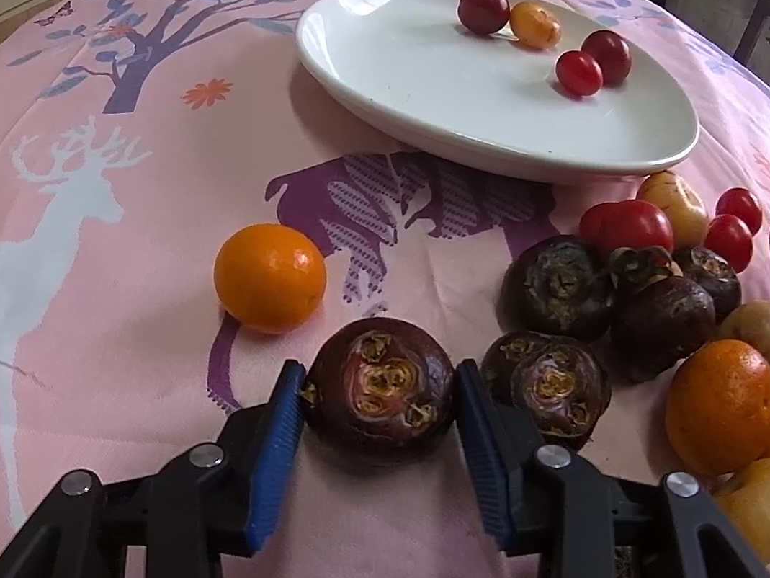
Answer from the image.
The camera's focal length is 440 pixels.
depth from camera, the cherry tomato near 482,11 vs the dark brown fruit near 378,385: farther
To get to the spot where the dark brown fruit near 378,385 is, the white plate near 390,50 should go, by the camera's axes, 0.8 cm to the left, 17.4 cm down and 16.5 cm back.
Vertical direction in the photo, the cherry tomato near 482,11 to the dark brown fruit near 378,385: down.
